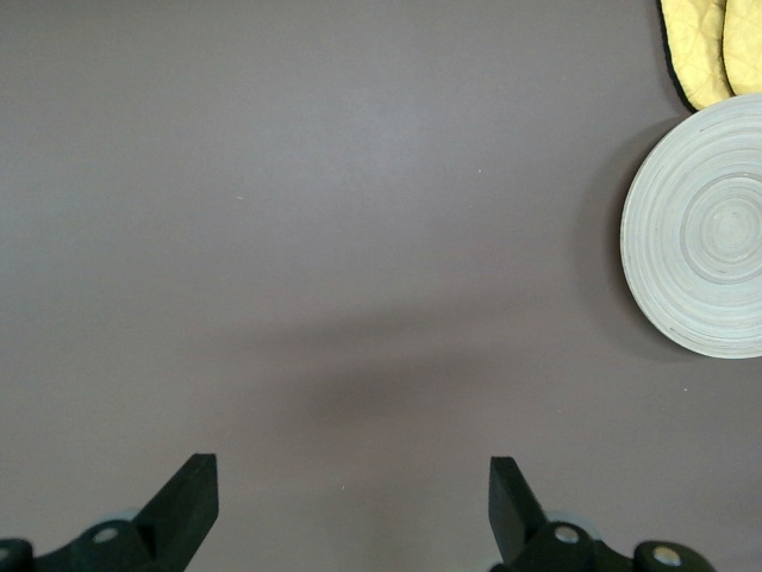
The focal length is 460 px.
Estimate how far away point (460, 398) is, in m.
0.58
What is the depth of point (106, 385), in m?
0.57
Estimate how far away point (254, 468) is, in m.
0.59
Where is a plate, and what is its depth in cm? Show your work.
Location: (692, 219)
Opposite edges: (691, 116), (691, 349)
Size in the image = 349 - 116 = 233 px
Real size ≈ 26.7 cm
Distance = focal length × real size / size in the image = 460 × 26.7 / 233 = 52.7 cm
